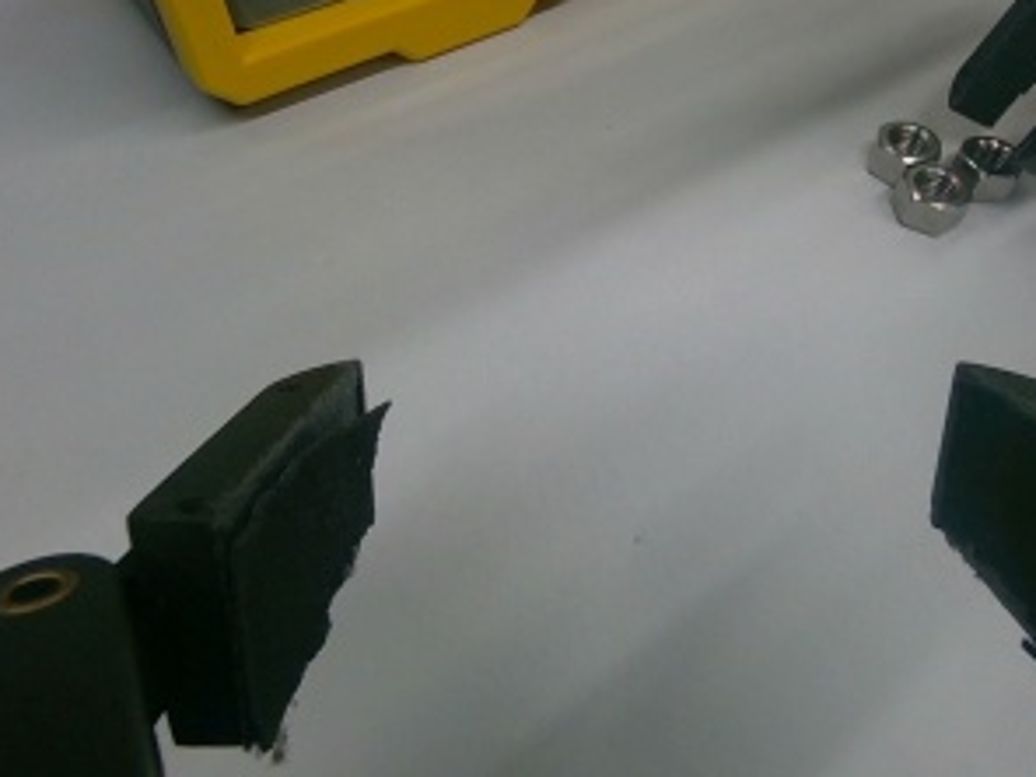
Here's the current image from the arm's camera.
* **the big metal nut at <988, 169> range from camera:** 25.7 centimetres
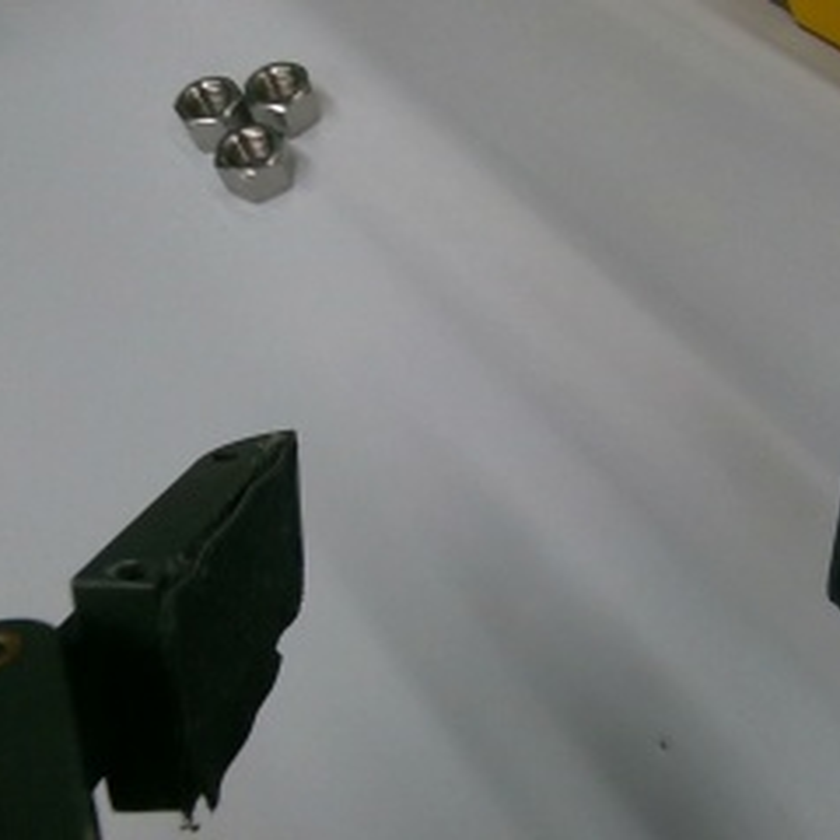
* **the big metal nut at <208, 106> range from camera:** 24.3 centimetres
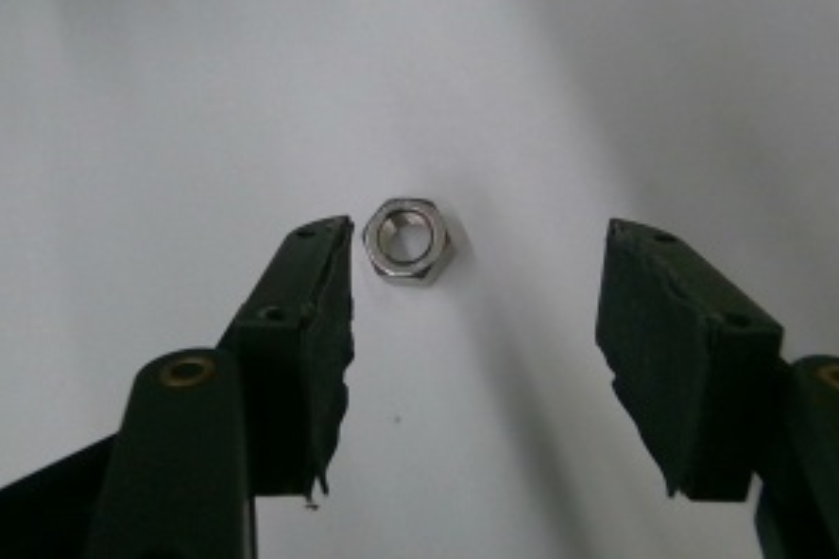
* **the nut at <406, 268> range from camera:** 15.6 centimetres
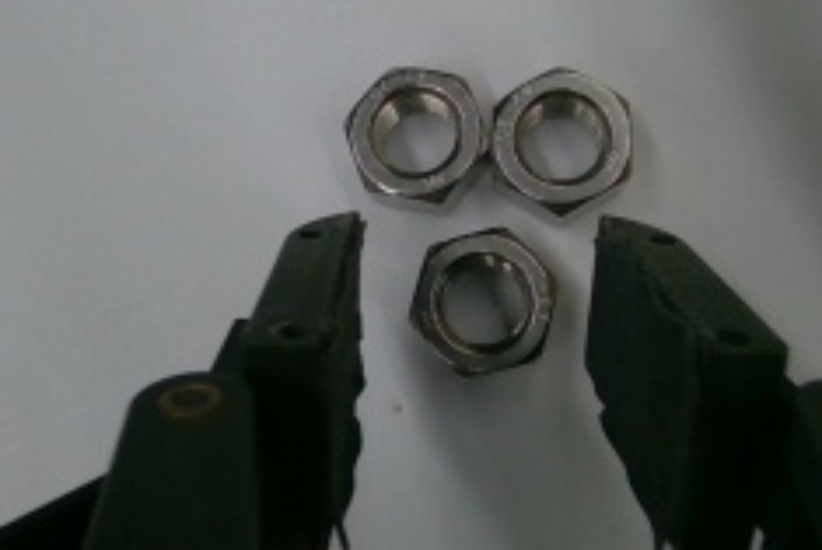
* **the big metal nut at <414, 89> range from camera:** 12.2 centimetres
